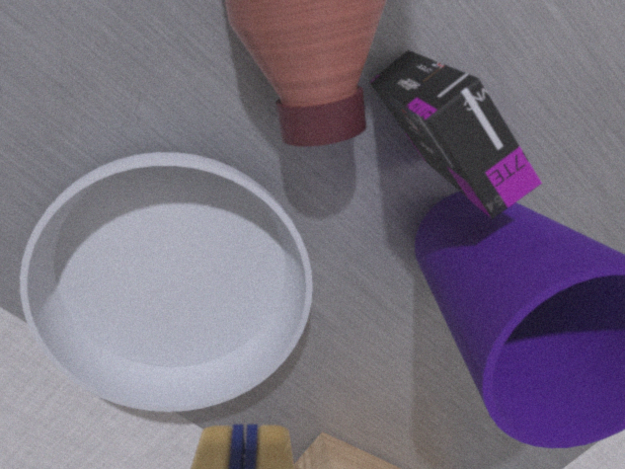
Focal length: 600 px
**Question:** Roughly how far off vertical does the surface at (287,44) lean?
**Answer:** 53°.

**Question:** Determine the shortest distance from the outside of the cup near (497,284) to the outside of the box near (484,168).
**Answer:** 1.3cm.

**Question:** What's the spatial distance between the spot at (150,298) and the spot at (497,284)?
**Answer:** 13.9cm.

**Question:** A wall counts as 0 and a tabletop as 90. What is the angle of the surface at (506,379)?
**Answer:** 6°.

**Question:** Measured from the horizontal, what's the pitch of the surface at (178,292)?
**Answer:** 0°.

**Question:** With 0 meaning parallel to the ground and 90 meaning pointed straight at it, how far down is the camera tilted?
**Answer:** 64°.

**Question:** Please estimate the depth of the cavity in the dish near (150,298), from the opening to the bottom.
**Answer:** 2.1cm.

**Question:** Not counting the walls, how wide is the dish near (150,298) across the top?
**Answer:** 10.6cm.

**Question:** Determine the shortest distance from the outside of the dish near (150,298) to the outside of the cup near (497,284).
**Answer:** 4.7cm.

